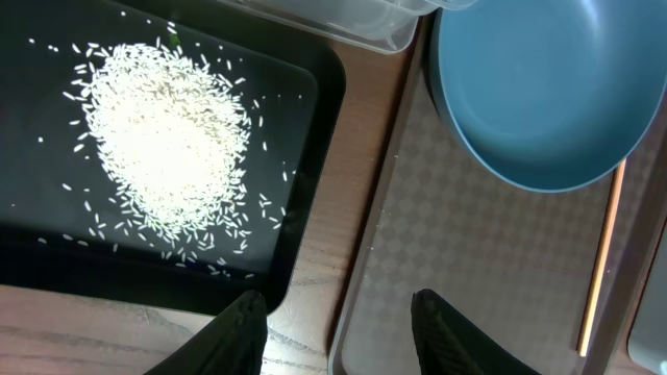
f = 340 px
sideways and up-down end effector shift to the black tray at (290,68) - Left: 3.3 cm, up: 4.3 cm.
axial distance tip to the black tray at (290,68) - 18.5 cm.
